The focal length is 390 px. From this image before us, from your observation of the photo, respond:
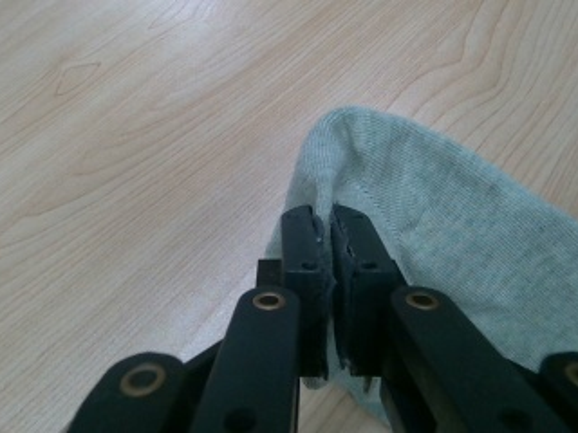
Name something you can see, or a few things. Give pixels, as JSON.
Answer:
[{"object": "sock", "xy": [475, 235]}]

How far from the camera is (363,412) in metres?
0.16

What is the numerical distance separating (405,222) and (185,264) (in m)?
0.10

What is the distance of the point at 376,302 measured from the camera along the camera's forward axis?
0.07 meters

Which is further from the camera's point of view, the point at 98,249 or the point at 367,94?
the point at 367,94

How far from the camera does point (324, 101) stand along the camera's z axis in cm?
21.5

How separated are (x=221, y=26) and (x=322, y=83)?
75mm

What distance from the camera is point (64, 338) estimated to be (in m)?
0.17

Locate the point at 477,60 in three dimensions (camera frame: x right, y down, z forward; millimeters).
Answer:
(109, -90, 227)

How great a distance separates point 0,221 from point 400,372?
0.20m

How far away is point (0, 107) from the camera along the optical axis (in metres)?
0.21

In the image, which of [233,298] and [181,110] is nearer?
[233,298]

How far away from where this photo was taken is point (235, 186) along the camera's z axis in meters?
0.20

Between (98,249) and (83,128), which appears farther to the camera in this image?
(83,128)

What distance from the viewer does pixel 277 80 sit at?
221 millimetres

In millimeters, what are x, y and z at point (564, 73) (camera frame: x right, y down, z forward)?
(156, -81, 223)

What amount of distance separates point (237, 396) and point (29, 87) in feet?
0.79

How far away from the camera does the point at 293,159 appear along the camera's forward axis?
7.91 inches
